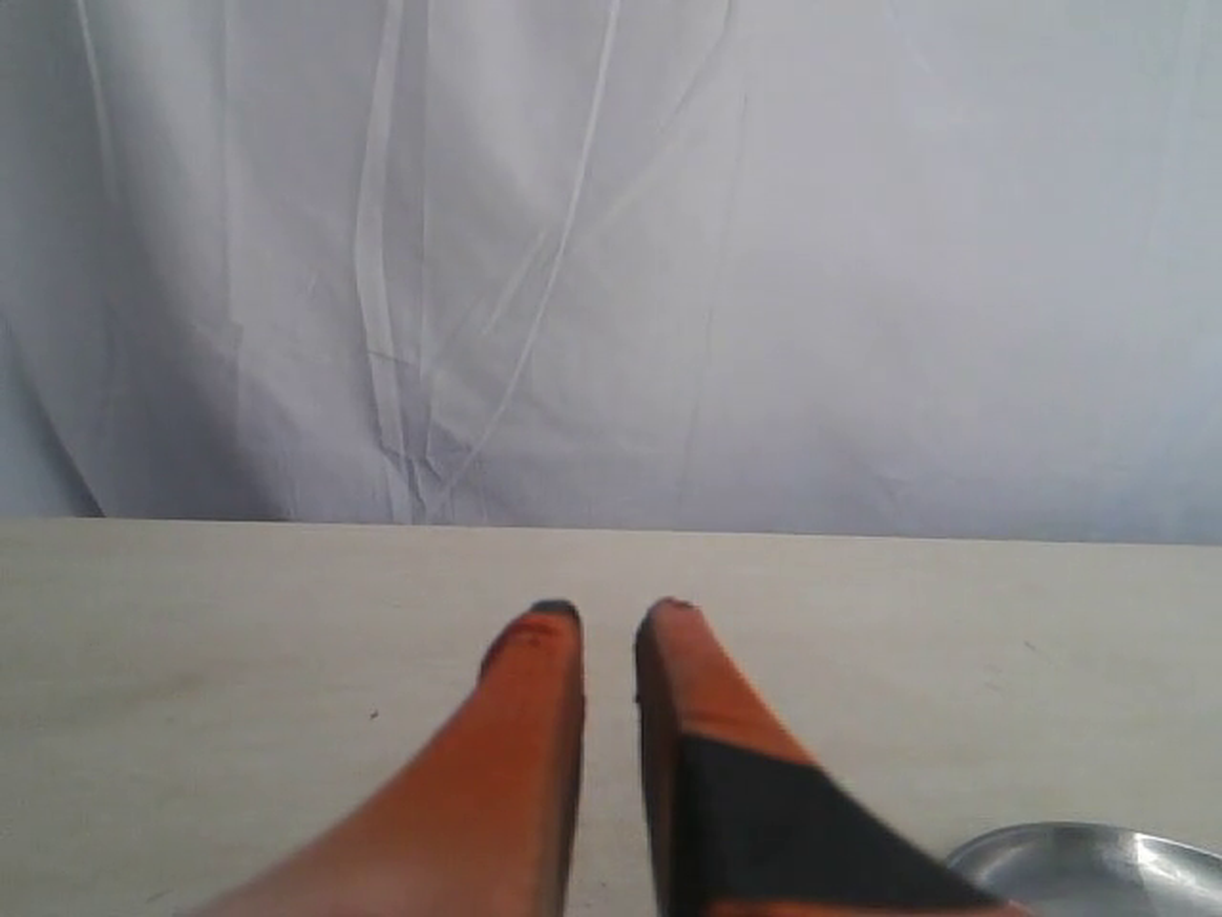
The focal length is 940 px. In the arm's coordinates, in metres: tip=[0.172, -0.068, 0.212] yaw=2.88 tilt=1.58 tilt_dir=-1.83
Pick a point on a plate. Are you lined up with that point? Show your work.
Plate: at (1096, 853)
Going straight down, the gripper lands: below the picture
Error right in the picture: about 0.213 m
Error up in the picture: about 0.174 m
Picture right, in the arm's axes = (cos(yaw), sin(yaw)) = (cos(2.88), sin(2.88)) = (-0.966, 0.259)
Picture up, in the arm's axes = (-sin(yaw), cos(yaw)) = (-0.259, -0.966)
Move = error right * picture right + error up * picture up = 0.213 * (-0.966, 0.259) + 0.174 * (-0.259, -0.966) = (-0.251, -0.113) m
Target = tip + move = (0.172, -0.068) + (-0.251, -0.113) = (-0.079, -0.181) m
Distance to move = sqrt((-0.251)^2 + (-0.113)^2) = 0.275 m
Lined up (within 0.02 m)? 0.275 >= 0.02, so no
